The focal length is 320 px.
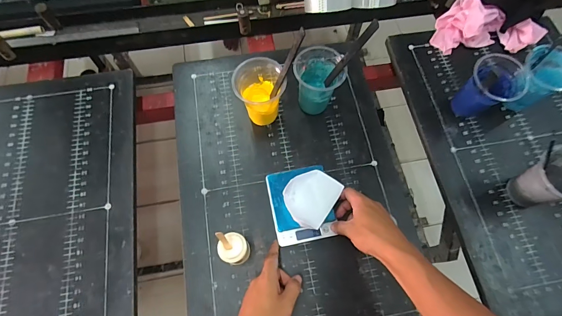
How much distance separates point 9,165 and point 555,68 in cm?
99.6

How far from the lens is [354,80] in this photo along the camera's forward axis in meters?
0.660

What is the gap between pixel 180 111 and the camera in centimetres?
62.6

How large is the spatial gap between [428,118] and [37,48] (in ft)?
2.645

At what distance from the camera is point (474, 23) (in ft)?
2.201

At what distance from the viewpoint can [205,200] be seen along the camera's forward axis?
1.867 feet

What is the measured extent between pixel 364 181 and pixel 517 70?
322 millimetres

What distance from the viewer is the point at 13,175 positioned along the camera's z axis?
56.8 cm

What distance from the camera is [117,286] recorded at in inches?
20.28

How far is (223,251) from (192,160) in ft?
0.623

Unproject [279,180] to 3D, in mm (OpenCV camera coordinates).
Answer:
(-3, 38, 566)

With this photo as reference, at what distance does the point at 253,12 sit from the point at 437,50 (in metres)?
0.416

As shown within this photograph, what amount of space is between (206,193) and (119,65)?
1.121 metres

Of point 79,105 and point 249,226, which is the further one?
point 79,105

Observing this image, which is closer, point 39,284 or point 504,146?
point 39,284

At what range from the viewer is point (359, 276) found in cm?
53.2

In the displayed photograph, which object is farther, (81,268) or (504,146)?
(504,146)

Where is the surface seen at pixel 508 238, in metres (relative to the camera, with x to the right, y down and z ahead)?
(0.386, 0.137, 0.550)

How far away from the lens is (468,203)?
0.568m

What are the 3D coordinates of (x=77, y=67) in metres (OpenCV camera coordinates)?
(-0.960, -0.430, 1.493)

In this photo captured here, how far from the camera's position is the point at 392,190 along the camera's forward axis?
1.893ft
